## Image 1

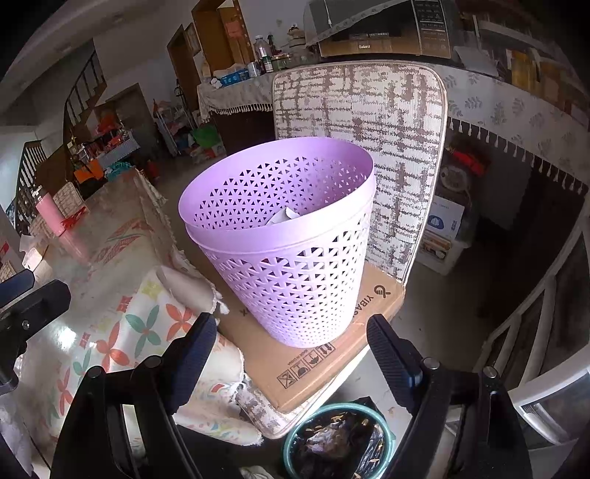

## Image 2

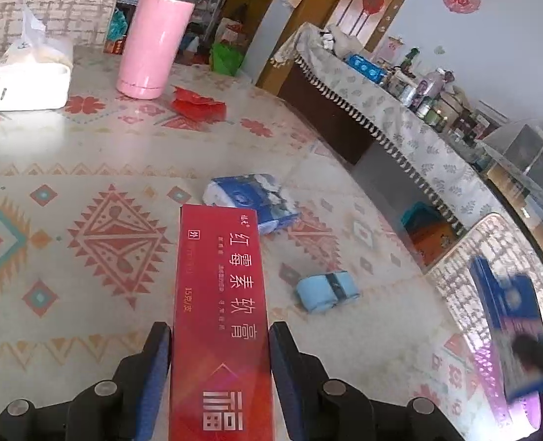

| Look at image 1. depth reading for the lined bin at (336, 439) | 506 millimetres |
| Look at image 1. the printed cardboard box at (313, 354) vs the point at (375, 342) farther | the printed cardboard box at (313, 354) |
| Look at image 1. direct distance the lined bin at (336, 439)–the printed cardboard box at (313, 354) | 447 millimetres |
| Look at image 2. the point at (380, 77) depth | 1240 millimetres |
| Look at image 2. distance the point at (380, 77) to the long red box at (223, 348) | 1448 millimetres |
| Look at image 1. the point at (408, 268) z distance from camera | 442 millimetres |
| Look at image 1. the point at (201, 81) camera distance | 2215 millimetres |
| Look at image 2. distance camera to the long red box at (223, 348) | 110 millimetres |
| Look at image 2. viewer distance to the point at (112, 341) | 141 millimetres |
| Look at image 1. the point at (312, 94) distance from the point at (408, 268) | 428 millimetres |
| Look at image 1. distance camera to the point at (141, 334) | 163 millimetres |
